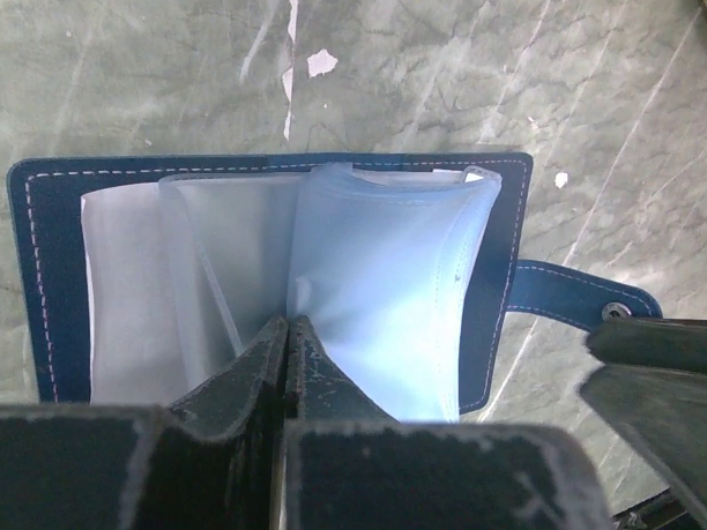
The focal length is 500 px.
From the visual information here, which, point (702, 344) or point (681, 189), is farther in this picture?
point (681, 189)

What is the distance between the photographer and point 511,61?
166 mm

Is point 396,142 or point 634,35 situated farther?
point 634,35

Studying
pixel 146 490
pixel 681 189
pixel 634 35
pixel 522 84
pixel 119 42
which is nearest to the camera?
pixel 146 490

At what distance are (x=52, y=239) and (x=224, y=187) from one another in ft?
0.139

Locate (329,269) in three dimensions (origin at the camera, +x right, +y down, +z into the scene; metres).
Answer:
(-0.007, 0.001, 0.142)

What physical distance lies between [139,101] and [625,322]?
0.153 m

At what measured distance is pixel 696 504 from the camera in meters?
0.133

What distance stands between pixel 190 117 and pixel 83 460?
0.338 feet

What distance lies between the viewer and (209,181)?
0.123 meters

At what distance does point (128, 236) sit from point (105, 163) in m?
0.018

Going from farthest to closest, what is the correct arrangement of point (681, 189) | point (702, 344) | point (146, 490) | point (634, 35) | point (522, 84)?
1. point (681, 189)
2. point (634, 35)
3. point (522, 84)
4. point (702, 344)
5. point (146, 490)

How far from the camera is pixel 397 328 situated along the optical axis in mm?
155

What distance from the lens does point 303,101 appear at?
13.3cm

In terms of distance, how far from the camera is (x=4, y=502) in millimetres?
29

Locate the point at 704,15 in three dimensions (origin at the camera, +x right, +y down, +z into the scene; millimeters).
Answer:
(139, -100, 210)

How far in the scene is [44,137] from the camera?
0.103m

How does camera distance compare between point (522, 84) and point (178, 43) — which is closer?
point (178, 43)

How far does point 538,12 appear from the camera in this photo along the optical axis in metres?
0.165

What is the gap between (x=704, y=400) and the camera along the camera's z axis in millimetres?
126

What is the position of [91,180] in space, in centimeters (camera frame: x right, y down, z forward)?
(-6.1, -2.0, 11.0)

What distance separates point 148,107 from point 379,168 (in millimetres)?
68

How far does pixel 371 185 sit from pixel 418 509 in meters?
0.116
